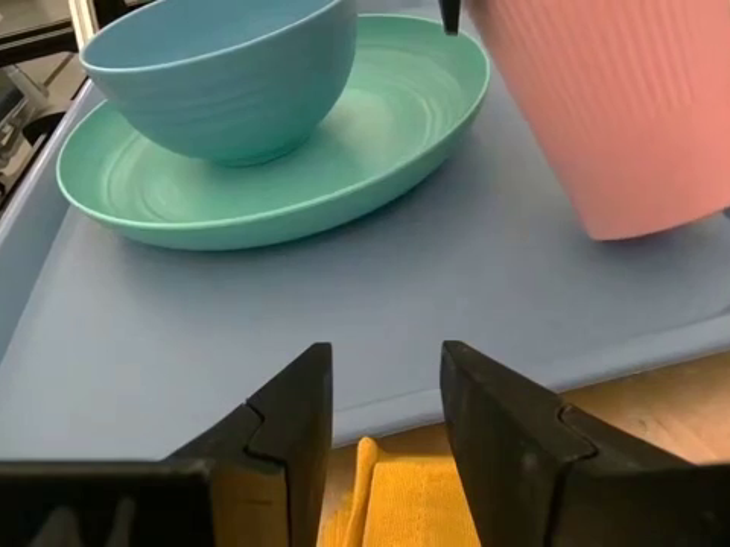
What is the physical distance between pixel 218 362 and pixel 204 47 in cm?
21.7

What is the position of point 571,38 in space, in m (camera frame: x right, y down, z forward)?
(0.063, -0.072, 0.153)

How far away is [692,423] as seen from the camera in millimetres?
152

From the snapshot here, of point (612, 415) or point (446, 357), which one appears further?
point (612, 415)

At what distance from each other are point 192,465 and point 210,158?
246 millimetres

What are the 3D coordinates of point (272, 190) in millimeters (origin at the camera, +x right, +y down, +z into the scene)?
(-50, -45, 263)

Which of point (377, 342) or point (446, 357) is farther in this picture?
point (377, 342)

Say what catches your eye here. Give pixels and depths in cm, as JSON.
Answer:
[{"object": "pink cup", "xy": [624, 105], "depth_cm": 15.8}]

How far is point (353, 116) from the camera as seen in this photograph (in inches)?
12.10

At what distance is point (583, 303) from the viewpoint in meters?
0.189

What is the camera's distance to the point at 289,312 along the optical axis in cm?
20.8

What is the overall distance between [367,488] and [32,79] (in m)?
2.256

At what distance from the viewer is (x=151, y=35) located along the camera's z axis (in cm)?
28.9

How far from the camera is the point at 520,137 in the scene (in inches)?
10.93

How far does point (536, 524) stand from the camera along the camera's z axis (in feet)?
0.217

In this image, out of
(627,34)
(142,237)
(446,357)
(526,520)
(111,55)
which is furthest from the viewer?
(111,55)

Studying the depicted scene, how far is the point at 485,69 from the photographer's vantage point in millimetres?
257

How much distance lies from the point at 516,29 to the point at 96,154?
250 mm
